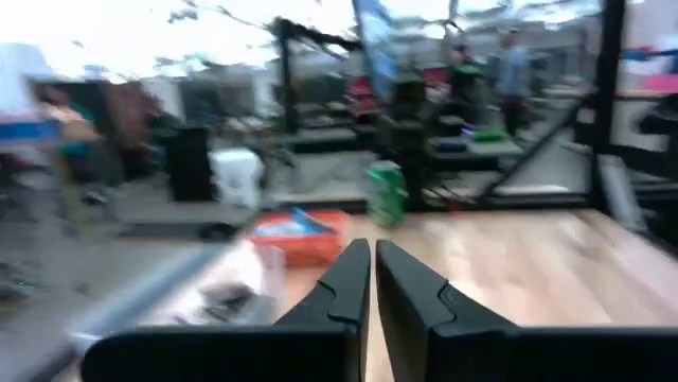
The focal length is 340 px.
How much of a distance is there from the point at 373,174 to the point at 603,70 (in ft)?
1.485

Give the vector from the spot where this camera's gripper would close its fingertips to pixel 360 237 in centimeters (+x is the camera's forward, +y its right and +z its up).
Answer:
(55.2, 2.6, -6.4)

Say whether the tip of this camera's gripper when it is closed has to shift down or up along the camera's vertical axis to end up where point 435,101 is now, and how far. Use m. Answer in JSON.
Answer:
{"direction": "up", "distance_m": 0.177}

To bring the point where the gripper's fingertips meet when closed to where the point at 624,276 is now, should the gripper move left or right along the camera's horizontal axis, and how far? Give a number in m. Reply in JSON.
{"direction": "right", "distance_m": 0.356}

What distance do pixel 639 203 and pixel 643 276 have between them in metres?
0.322

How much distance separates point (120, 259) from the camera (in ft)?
9.892

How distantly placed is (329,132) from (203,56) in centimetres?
348.5

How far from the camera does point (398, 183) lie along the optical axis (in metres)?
0.674

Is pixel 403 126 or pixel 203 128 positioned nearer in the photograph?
pixel 403 126

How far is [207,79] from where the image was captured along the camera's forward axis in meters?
4.168

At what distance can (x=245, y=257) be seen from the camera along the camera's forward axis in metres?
0.630

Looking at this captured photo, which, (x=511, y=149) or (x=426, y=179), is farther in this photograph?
(x=511, y=149)

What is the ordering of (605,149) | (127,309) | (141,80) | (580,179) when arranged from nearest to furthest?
(127,309) < (605,149) < (580,179) < (141,80)

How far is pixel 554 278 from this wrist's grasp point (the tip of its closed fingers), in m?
0.448

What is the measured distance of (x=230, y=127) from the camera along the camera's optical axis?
435.7cm

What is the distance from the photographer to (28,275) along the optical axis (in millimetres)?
2847

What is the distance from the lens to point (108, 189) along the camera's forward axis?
428.8 cm

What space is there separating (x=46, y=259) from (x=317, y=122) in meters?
3.363

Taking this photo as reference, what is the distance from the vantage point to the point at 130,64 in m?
4.082

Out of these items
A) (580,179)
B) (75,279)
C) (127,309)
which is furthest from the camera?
(75,279)

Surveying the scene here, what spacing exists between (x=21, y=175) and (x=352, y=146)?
14.665 ft

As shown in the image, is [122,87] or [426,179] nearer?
[426,179]

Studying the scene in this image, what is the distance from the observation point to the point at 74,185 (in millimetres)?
3982

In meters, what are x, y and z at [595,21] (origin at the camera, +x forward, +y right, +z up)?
(0.601, 0.450, 0.305)

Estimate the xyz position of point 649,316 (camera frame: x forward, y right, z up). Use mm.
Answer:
(364, 330, -131)

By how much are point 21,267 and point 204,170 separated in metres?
1.984

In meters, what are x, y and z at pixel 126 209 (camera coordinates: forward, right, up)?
(4.496, -2.844, -0.205)
